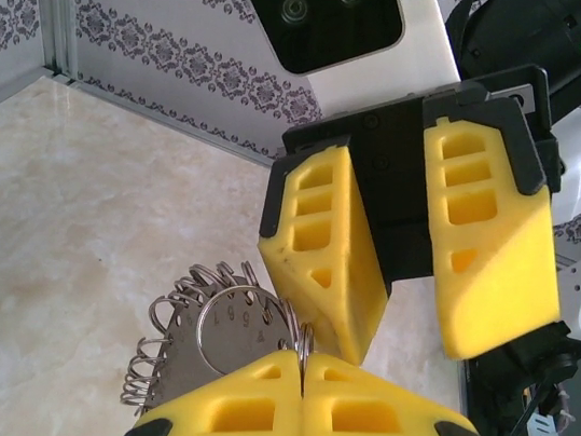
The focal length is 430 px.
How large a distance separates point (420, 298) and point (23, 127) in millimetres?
595

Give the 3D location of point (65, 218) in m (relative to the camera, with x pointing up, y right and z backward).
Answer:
(-0.001, -0.265, -0.501)

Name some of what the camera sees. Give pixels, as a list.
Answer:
- floppy grey-silver keyring (194,331)

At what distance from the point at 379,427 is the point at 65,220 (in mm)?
511

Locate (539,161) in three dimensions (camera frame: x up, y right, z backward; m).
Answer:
(0.013, 0.058, -0.097)

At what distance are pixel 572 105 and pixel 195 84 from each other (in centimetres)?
61.8

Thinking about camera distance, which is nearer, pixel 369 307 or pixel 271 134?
pixel 369 307

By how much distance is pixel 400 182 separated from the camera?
6.04 inches

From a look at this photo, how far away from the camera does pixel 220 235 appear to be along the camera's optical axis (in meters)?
0.556

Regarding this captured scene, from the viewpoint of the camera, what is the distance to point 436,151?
11.3cm

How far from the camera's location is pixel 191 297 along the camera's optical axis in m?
0.133

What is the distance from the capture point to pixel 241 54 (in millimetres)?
673

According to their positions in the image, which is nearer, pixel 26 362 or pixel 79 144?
pixel 26 362

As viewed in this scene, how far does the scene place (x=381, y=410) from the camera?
71 mm

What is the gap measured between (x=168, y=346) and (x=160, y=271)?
1.221ft

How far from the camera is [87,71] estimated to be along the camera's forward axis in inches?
29.90

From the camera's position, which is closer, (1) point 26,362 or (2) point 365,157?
(2) point 365,157

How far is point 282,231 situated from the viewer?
0.115 meters
